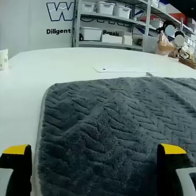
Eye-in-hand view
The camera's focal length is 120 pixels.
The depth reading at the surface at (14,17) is 1.4 m.
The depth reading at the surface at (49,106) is 0.2 m.
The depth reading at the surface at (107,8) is 1.6 m.
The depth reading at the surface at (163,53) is 1.3 m.
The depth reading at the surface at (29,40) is 1.9 m.
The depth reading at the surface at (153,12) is 2.2 m.
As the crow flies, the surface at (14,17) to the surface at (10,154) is 2.7 m.
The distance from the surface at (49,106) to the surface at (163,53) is 1.6 m.
